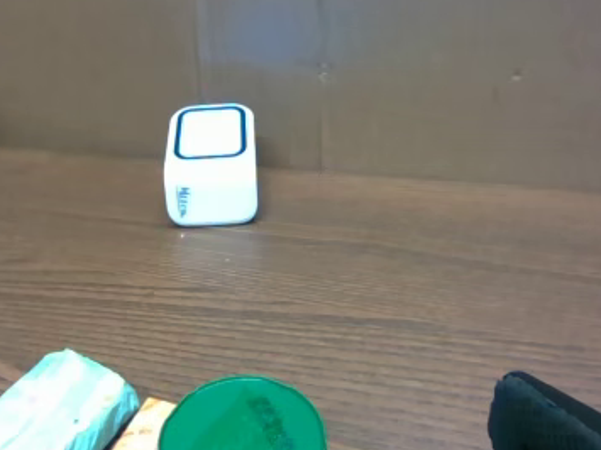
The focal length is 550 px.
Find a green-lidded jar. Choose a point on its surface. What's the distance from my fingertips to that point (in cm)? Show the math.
Where the fingertips would meet: pixel (229, 397), depth ≈ 9.5 cm
Green-lidded jar: pixel (244, 427), depth ≈ 21.6 cm
Ahead = object depth − fingertip depth = 21.6 − 9.5 = 12.1 cm
Right of the fingertips ≈ 0.6 cm
Down from the fingertips ≈ 5.7 cm
Total distance = √(ahead² + right² + down²) = √(12.1² + 0.6² + 5.7²) = 13.4 cm
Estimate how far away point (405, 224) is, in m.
0.518
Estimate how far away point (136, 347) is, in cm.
38.8
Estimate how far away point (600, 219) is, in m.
0.500
